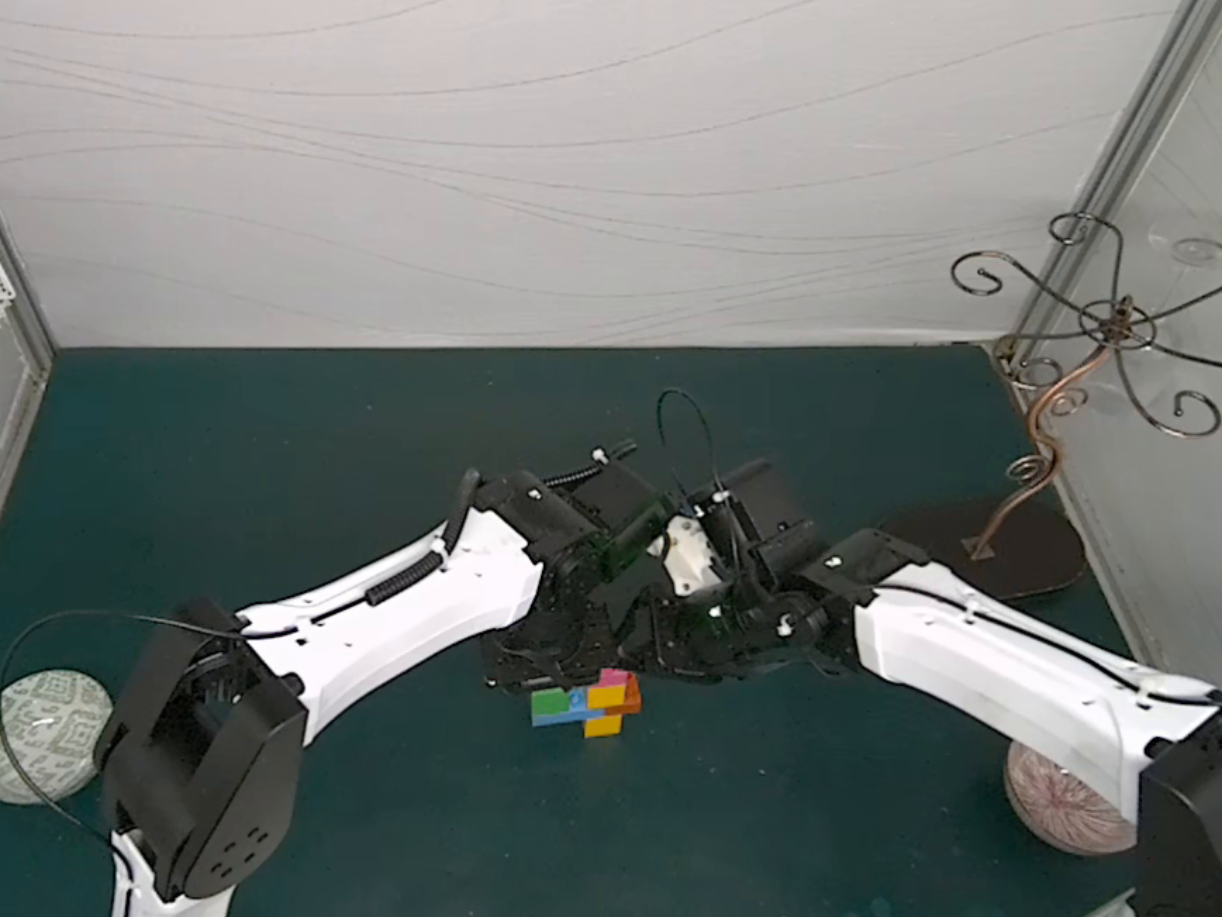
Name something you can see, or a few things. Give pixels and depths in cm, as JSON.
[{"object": "metal ornament stand dark base", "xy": [990, 543], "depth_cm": 102.9}]
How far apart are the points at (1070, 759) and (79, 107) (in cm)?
98.6
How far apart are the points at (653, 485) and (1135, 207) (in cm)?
72.6
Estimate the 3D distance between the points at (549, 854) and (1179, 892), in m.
0.506
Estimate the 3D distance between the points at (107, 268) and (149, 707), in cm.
78.7
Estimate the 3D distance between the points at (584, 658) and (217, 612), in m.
0.337
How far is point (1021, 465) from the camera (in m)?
0.933
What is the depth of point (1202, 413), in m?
0.741
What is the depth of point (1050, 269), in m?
1.171
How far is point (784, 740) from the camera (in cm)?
92.9
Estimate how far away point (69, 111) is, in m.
1.016
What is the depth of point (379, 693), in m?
0.561
